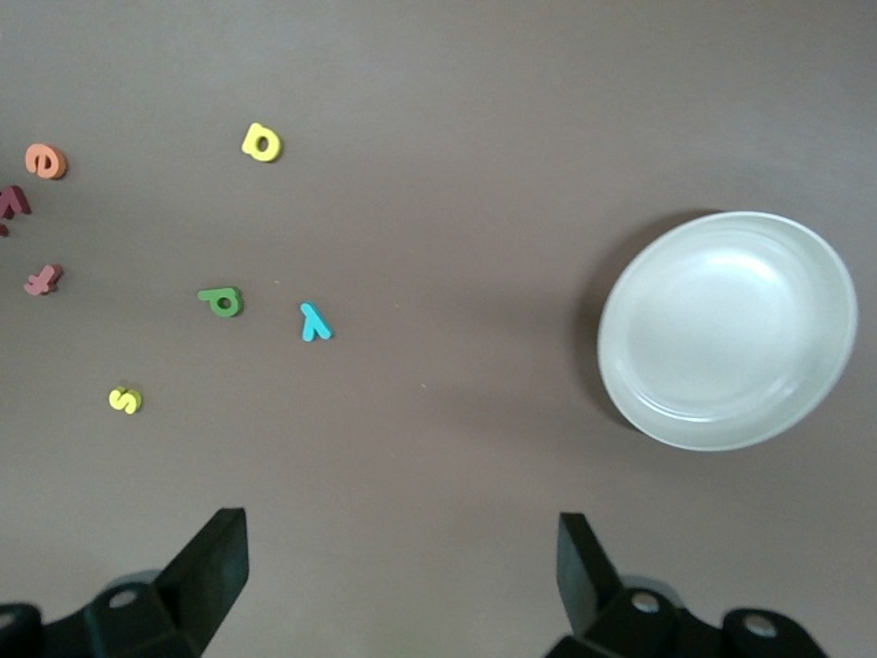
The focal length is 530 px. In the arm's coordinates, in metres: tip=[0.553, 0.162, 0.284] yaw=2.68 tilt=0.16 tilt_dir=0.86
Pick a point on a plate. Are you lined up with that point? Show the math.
Plate: pixel (726, 336)
Spot straight below the gripper: (438, 309)
Error right in the picture ≈ 0.237 m
Error up in the picture ≈ -0.023 m
Picture right, in the arm's axes = (cos(yaw), sin(yaw)) = (cos(2.68), sin(2.68)) = (-0.895, 0.445)
Picture up, in the arm's axes = (-sin(yaw), cos(yaw)) = (-0.445, -0.895)
Move = error right × picture right + error up × picture up = 0.237 × (-0.895, 0.445) + (-0.023) × (-0.445, -0.895) = (-0.202, 0.126) m
Goal = tip + move = (0.553, 0.162) + (-0.202, 0.126) = (0.351, 0.288) m
Distance to move = √((-0.202)² + 0.126²) = 0.238 m
Lined up (within 0.02 m)? 0.238 ≥ 0.02, so no
